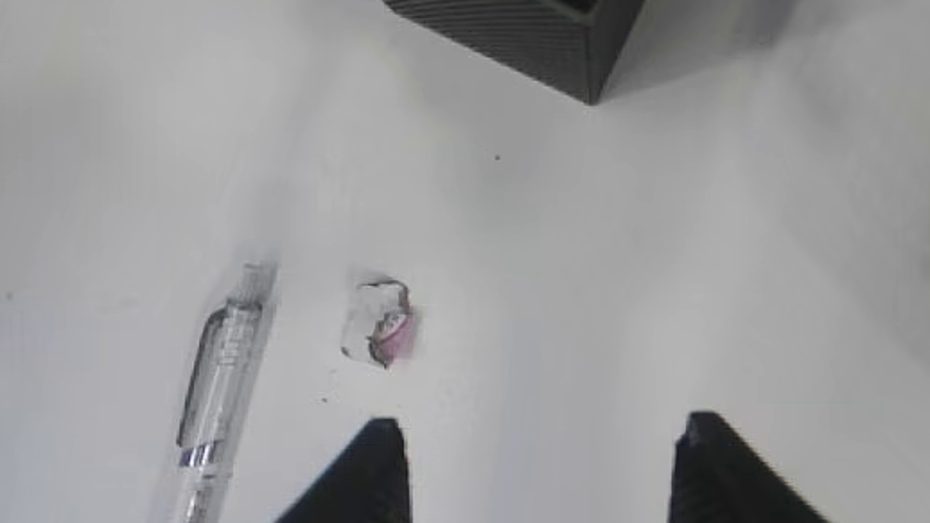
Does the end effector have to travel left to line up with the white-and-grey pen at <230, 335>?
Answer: Yes
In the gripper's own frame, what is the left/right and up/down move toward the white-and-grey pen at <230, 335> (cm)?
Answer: 8.9 cm left / 5.9 cm down
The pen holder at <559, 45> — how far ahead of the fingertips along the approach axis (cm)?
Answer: 10.5 cm
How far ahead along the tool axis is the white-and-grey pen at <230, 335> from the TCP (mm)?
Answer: 135 mm
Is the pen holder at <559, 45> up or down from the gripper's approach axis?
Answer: Up
